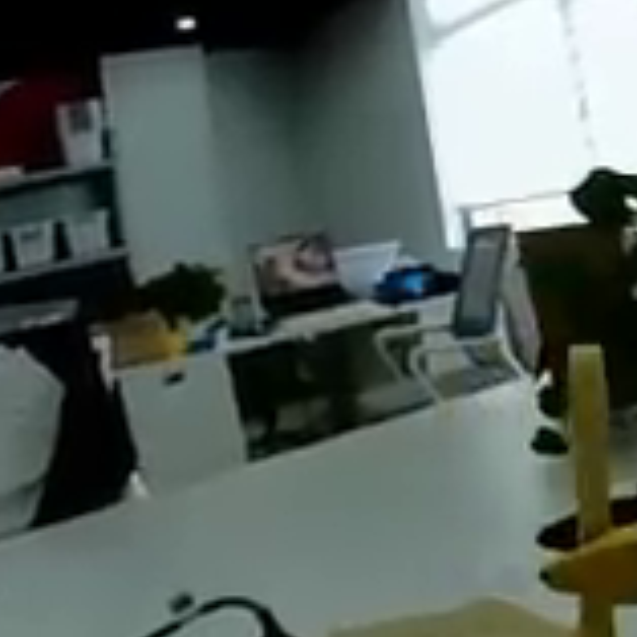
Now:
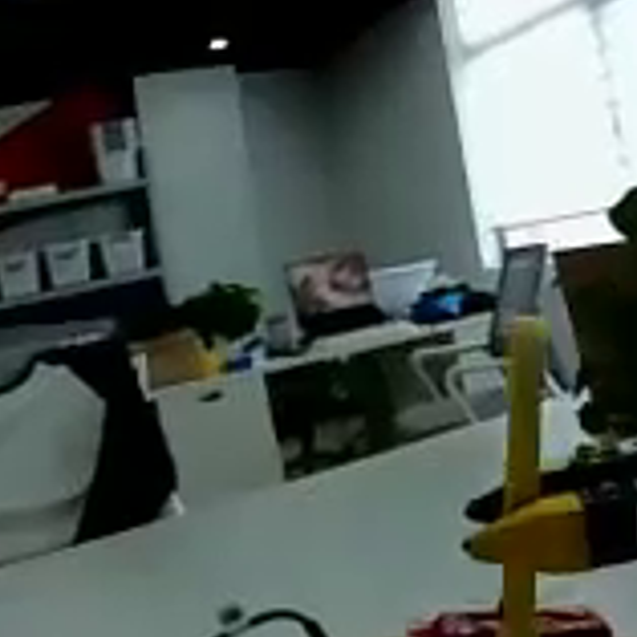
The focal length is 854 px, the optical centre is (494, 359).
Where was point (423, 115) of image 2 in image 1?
[390, 96]
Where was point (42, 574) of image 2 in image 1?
[3, 560]
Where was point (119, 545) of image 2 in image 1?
[80, 530]
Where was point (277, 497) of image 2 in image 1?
[242, 479]
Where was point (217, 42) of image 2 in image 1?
[184, 22]
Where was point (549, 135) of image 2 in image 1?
[514, 117]
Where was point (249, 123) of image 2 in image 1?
[215, 104]
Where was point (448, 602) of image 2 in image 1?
[404, 589]
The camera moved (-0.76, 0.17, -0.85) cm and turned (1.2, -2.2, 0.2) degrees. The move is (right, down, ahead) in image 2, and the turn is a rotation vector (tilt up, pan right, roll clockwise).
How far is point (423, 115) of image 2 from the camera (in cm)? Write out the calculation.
Same point in image 1: (390, 96)
Lens distortion: too large to triangulate
Depth ≈ 450.3 cm
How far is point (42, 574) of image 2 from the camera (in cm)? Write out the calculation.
Same point in image 1: (3, 560)
Lens distortion: too large to triangulate
Depth ≈ 87.4 cm
